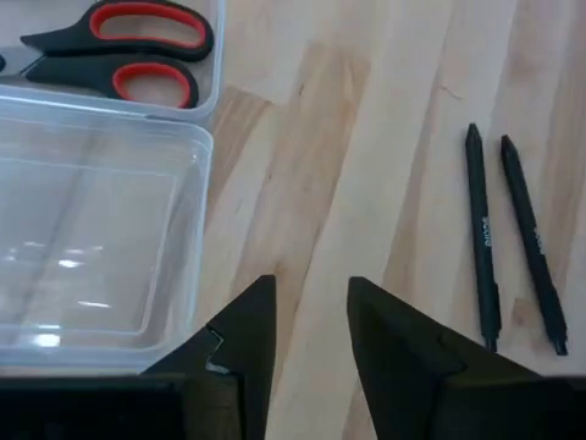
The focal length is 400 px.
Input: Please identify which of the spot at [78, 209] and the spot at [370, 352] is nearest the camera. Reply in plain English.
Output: Should be the spot at [370, 352].
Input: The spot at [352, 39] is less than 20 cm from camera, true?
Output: No
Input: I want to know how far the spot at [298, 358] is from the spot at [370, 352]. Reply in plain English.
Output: My estimate is 15.1 cm.
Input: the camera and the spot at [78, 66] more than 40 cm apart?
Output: No
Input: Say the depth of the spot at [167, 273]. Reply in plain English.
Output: The spot at [167, 273] sits about 21.8 cm away.
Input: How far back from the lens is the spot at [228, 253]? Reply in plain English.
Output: Approximately 22.6 cm.
